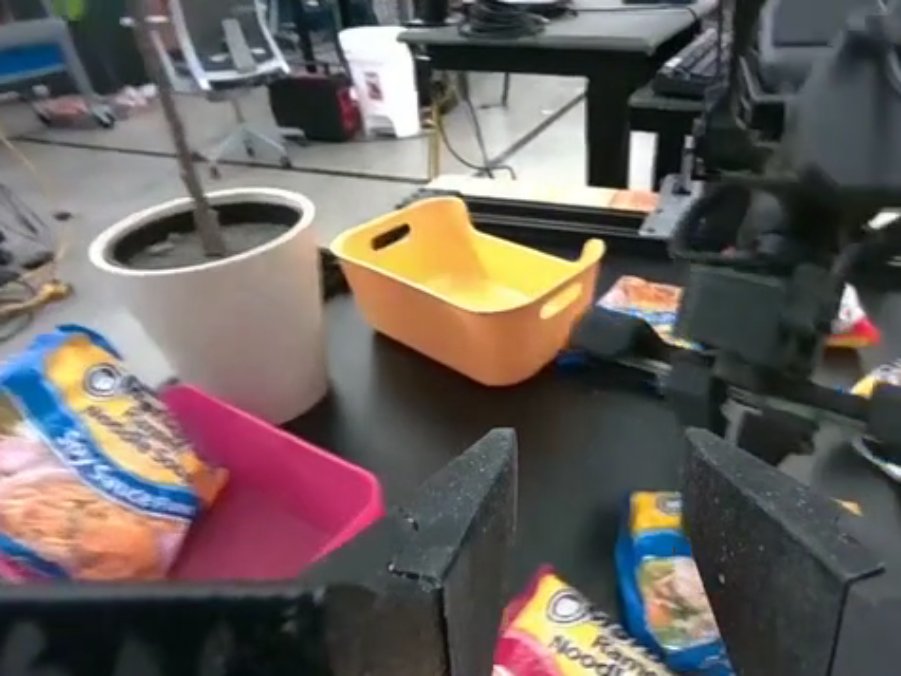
Q: With pixel x increasing to the right, is the pink bin at (300, 500)'s x-coordinate minus the image centre's x positive or negative?
Options: positive | negative
A: negative
Q: If this photo were mirrored horizontally, on which side of the blue-yellow noodle packet at (73, 481) would the gripper appear, right or left?
Options: left | right
A: left
